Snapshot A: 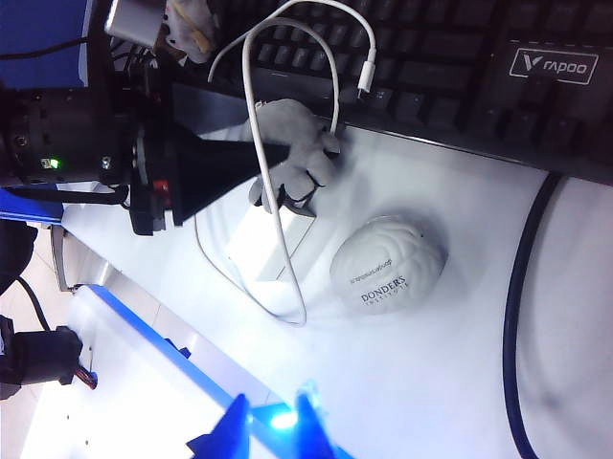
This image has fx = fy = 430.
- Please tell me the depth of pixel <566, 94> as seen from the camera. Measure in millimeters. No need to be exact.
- 233 mm
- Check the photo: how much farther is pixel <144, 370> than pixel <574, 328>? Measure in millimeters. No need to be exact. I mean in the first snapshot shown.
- 230 mm
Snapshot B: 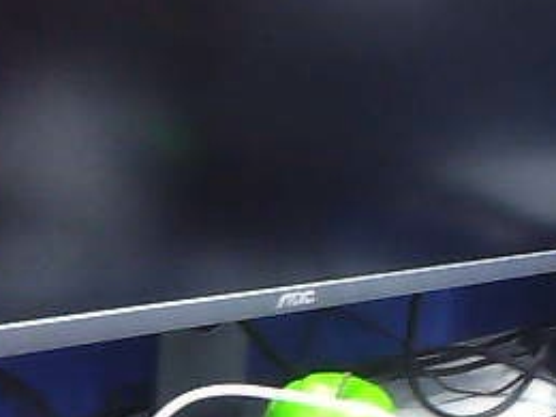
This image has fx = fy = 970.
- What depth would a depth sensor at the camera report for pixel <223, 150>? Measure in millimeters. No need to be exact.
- 517 mm
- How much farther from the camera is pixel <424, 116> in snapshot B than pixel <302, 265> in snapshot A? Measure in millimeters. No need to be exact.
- 227 mm
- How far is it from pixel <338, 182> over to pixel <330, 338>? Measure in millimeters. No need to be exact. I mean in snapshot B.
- 262 mm
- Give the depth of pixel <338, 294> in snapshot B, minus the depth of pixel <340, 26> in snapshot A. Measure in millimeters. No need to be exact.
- 271 mm
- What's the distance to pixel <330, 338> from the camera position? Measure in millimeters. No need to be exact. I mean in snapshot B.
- 795 mm
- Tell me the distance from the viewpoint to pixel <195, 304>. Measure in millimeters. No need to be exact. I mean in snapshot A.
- 428 mm
